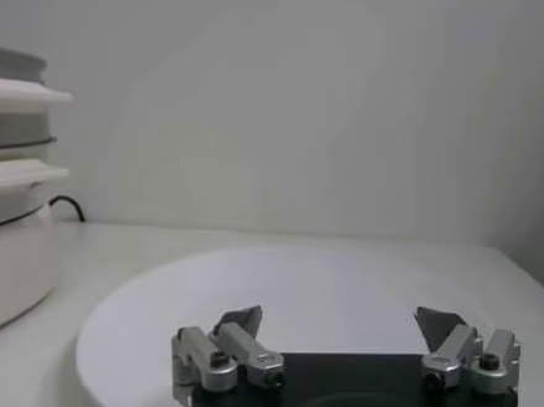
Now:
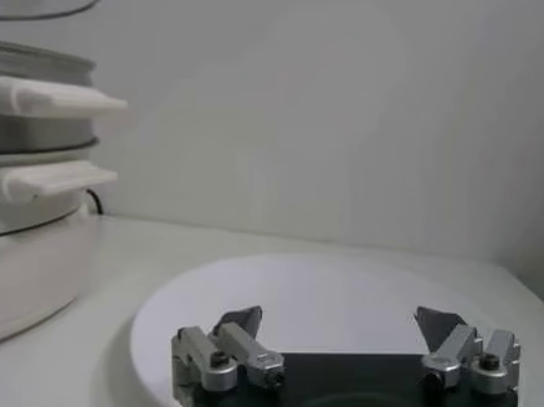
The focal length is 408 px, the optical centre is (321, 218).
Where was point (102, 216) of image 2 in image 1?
[82, 223]
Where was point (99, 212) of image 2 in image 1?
[81, 220]
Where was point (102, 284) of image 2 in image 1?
[71, 288]
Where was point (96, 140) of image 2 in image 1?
[52, 139]
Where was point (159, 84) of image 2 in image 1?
[130, 85]
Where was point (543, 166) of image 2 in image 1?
[529, 143]
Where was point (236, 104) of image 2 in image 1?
[209, 100]
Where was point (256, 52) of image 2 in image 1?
[225, 45]
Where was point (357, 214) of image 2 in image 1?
[340, 204]
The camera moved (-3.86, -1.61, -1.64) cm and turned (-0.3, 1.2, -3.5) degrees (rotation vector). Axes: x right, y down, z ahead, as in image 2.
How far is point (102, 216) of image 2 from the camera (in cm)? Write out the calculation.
In image 1: (82, 223)
Lens distortion: small
Corrected for the turn = (82, 223) rotated by (0.3, -1.2, 3.5) degrees = (71, 206)
Shift in x = 71 - 102 = -31 px
Pixels from centre = 71 - 321 = -250 px
Depth = (focal length · move right - pixels from centre · move ahead) / shift = (408 · (-3.86) - (-250) · (-1.64)) / (-31) = (-1574.88 - 410) / (-31) = -1984.88 / (-31) = 64.0 cm
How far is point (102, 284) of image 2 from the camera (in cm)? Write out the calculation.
In image 1: (71, 288)
Lens distortion: small
Corrected for the turn = (71, 288) rotated by (0.3, -1.2, 3.5) degrees = (55, 271)
Shift in x = 55 - 102 = -47 px
Pixels from centre = 55 - 321 = -266 px
Depth = (focal length · move right - pixels from centre · move ahead) / shift = (408 · (-3.86) - (-266) · (-1.64)) / (-47) = (-1574.88 - 436.24) / (-47) = -2011.12 / (-47) = 42.8 cm
